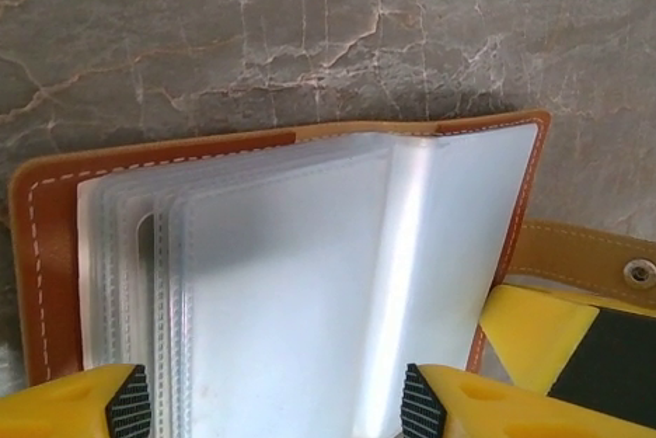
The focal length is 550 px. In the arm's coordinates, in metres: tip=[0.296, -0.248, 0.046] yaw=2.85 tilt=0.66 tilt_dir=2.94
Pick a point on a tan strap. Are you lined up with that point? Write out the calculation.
Tan strap: at (644, 274)
Where the gripper would land, going straight down: (228, 346)
Error right in the image ≈ 0.134 m
Error up in the image ≈ -0.027 m (measured in the arm's xy plane; from this camera angle, the point appears above the landing spot)
Image right, in the arm's axes = (cos(yaw), sin(yaw)) = (cos(2.85), sin(2.85)) = (-0.958, 0.287)
Image up, in the arm's axes = (-sin(yaw), cos(yaw)) = (-0.287, -0.958)
Move = error right × image right + error up × image up = 0.134 × (-0.958, 0.287) + (-0.027) × (-0.287, -0.958) = (-0.121, 0.064) m
Goal = tip + move = (0.296, -0.248) + (-0.121, 0.064) = (0.175, -0.184) m
Distance to move = √((-0.121)² + 0.064²) = 0.137 m
Lined up (within 0.02 m)? 0.137 ≥ 0.02, so no
